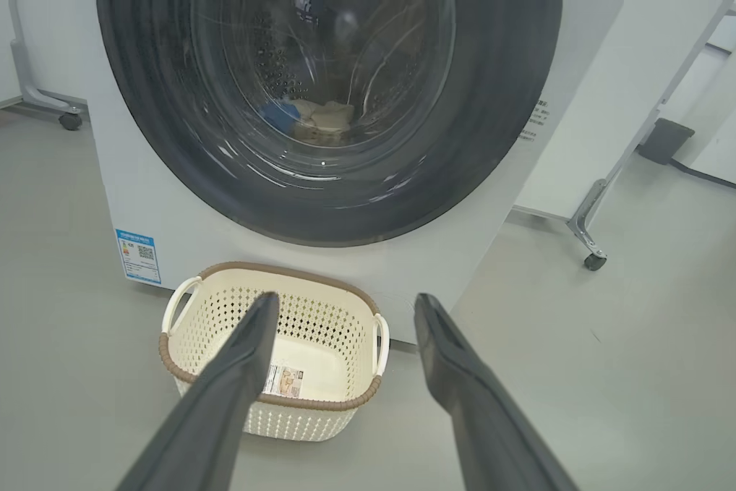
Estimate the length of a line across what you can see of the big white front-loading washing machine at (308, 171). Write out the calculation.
Actual size ≈ 60.7 cm
Edge pixels: (101, 171), (530, 171)
Size in pixels = 530 − 101 = 429 px
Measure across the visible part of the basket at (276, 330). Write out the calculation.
Actual size ≈ 24.9 cm
Edge pixels: (256, 433), (289, 269)
Size in pixels = √((289 − 256)² + (433 − 269)²) = 167 px
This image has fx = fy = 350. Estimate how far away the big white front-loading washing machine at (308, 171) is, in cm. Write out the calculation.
Distance = focal length × actual size ÷ size in pixels = 350 × 60.7 ÷ 429 = 49.5 cm
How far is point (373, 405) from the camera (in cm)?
58.5
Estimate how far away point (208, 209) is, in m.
0.539
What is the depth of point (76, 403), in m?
0.490
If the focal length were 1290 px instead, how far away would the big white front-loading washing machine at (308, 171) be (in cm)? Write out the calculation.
Distance = focal length × actual size ÷ size in pixels = 1290 × 60.7 ÷ 429 = 182.5 cm
